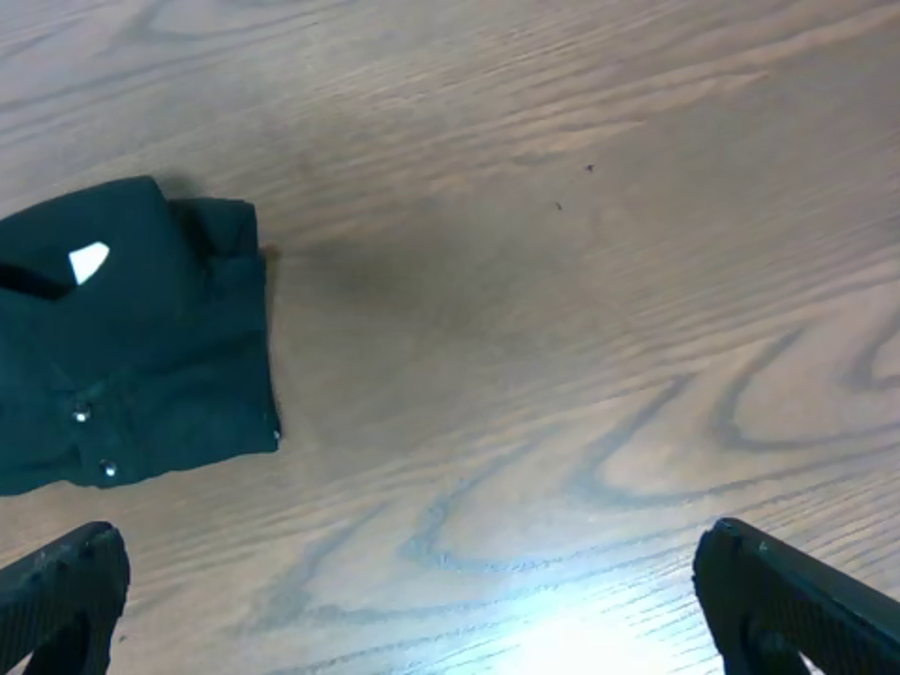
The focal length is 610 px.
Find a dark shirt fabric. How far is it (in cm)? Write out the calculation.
Position in the image: (94, 381)
Opposite edges: (60, 198), (85, 484)
Span in the image = sqrt((85 - 60)^2 + (484 - 198)^2) = 287 px
Physical span: about 18.8 cm
Distance = focal length * physical span / span in the image = 610 * 18.8 / 287 = 40.0 cm
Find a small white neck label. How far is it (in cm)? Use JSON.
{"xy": [90, 255], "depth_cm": 41.7}
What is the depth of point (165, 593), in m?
0.392
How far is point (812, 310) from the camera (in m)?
0.403
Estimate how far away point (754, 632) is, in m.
0.082
